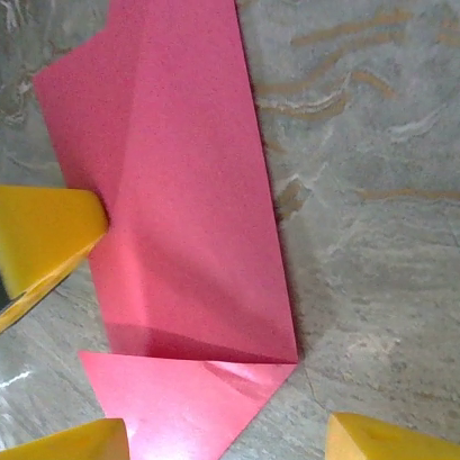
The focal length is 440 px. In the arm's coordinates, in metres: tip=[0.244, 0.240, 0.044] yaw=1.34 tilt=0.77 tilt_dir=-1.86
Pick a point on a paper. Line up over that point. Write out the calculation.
Paper: pixel (147, 107)
Going straight down, the gripper lands at: (306, 375)
Gap right in the picture ≈ -0.052 m
Gap up in the picture ≈ 0.064 m
Picture right, in the arm's axes = (cos(yaw), sin(yaw)) = (cos(1.34), sin(1.34)) = (0.229, 0.973)
Picture up, in the arm's axes = (-sin(yaw), cos(yaw)) = (-0.973, 0.229)
Move = gap right × picture right + gap up × picture up = -0.052 × (0.229, 0.973) + 0.064 × (-0.973, 0.229) = (-0.074, -0.036) m
Goal = tip + move = (0.244, 0.240) + (-0.074, -0.036) = (0.170, 0.204) m
Distance to move = √((-0.074)² + (-0.036)²) = 0.082 m
Lined up already (within 0.02 m)? 0.082 ≥ 0.02, so no
